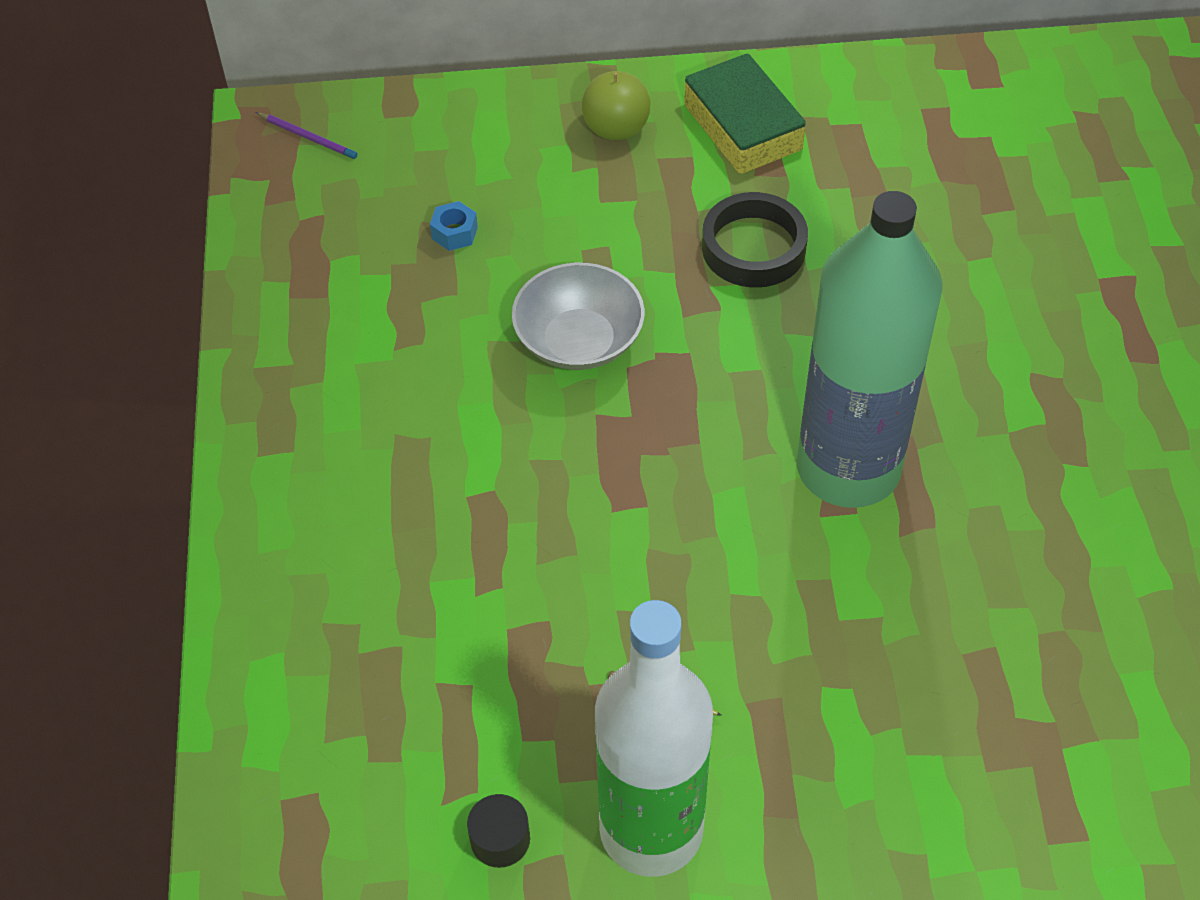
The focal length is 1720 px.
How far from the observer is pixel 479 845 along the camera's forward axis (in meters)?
1.223

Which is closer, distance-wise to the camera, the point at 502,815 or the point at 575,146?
the point at 502,815

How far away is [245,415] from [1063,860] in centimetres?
75.8

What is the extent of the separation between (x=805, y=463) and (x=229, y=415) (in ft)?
1.623

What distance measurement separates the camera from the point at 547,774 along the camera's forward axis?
1.286 m

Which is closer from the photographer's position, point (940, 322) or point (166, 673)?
point (940, 322)

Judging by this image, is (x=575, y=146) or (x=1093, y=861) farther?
(x=575, y=146)

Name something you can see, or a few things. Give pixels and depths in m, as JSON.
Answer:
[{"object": "cap", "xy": [498, 830], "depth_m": 1.229}, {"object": "nut", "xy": [454, 217], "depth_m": 1.603}]

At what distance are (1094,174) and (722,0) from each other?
1.485 ft

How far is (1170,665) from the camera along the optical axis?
1331 millimetres

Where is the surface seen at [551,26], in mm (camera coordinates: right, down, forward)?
(-52, -454, 1848)

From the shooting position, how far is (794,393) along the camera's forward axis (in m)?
1.489

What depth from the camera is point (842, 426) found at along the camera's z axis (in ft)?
4.380

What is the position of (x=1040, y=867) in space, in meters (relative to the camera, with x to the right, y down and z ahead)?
(0.317, 0.300, 1.238)

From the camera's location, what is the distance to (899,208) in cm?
119.0

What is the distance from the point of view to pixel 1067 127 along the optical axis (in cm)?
167.1

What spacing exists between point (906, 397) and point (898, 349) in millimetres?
70

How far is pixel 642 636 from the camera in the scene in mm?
1010
